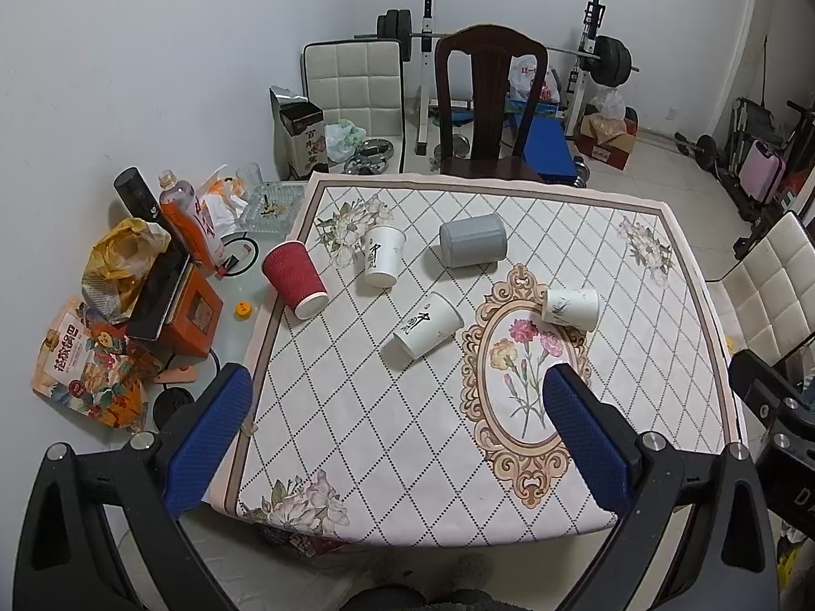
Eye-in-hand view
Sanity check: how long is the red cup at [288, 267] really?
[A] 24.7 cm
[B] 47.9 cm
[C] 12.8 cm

C

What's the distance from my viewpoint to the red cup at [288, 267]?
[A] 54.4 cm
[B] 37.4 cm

A

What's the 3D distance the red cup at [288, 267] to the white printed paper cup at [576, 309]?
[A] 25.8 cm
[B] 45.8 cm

B

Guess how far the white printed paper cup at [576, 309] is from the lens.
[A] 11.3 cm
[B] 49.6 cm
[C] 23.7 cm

B

